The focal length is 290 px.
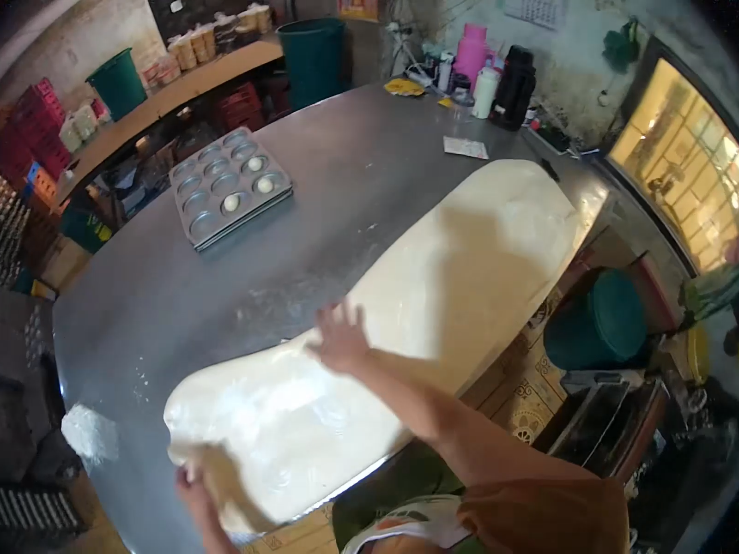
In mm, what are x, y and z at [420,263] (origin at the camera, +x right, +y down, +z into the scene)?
(126, -35, 701)

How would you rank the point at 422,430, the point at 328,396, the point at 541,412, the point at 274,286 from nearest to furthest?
the point at 422,430
the point at 328,396
the point at 274,286
the point at 541,412

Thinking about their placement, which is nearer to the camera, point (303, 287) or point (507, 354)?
point (303, 287)

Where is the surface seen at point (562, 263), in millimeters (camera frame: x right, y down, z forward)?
(594, -42, 728)

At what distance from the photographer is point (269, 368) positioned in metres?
0.578

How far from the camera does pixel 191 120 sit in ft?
6.515

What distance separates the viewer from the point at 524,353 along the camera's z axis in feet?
4.548

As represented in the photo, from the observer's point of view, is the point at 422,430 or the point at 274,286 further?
the point at 274,286

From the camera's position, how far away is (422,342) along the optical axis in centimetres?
60.8

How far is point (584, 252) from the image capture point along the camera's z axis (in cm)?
133.6

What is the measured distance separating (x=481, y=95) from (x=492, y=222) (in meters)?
0.603

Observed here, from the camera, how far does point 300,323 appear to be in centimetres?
65.1

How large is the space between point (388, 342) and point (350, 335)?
8.6 centimetres

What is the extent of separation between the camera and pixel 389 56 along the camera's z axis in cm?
126.7

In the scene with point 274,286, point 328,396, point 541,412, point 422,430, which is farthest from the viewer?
point 541,412

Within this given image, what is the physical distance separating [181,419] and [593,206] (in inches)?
62.16

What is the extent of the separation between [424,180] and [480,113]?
395 millimetres

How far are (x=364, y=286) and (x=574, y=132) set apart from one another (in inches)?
51.47

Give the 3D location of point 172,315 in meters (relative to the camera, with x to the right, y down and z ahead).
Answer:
(-0.529, 0.101, 0.628)

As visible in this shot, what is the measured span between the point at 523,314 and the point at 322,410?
1.819 ft

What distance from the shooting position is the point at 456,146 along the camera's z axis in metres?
0.927

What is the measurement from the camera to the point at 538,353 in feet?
4.539

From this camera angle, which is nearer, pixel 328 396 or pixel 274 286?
pixel 328 396
